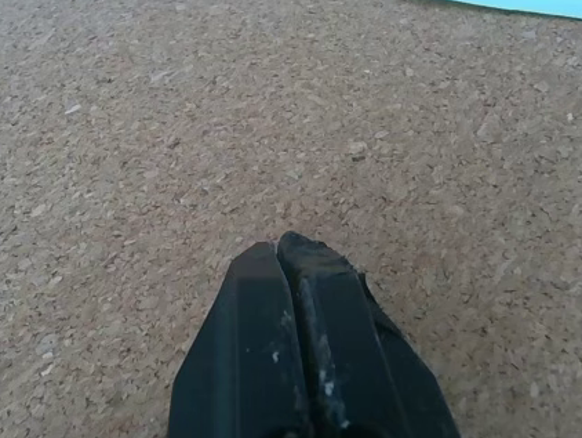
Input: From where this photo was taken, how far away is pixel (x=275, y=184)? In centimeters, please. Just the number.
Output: 12.2
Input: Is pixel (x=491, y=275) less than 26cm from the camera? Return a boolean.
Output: true
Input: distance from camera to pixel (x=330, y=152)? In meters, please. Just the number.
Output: 0.127
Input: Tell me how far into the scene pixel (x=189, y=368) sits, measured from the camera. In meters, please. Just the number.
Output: 0.070
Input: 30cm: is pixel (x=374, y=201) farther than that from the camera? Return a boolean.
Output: false
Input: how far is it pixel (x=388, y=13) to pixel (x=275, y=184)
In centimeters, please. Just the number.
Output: 7.1
